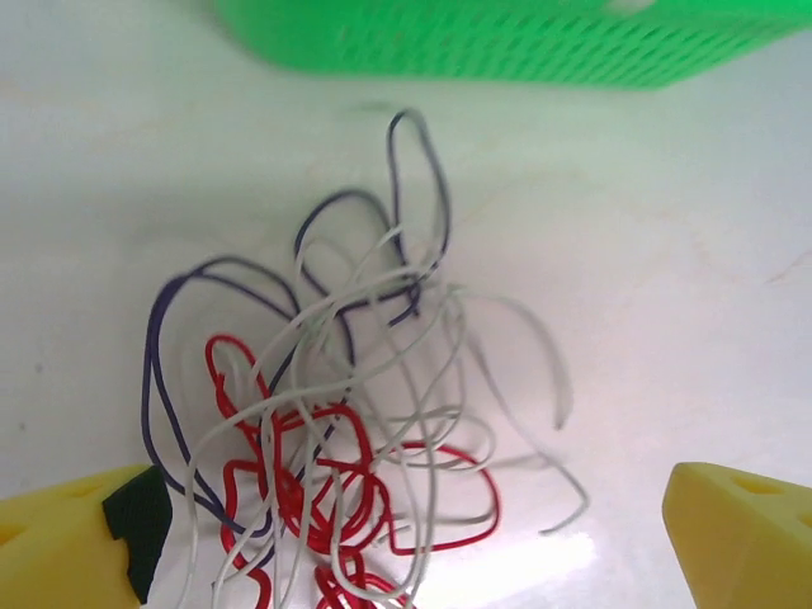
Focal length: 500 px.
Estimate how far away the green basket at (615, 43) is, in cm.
16.1
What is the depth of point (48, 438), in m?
0.139
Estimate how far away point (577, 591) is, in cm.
17.9
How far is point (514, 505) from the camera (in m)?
0.176
